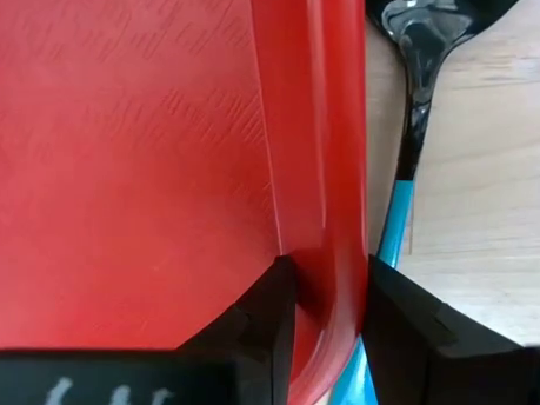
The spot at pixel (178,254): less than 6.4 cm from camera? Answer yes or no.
No.
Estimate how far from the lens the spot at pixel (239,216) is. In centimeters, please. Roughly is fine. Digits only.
11
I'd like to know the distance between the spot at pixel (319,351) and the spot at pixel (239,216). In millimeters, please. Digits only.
44
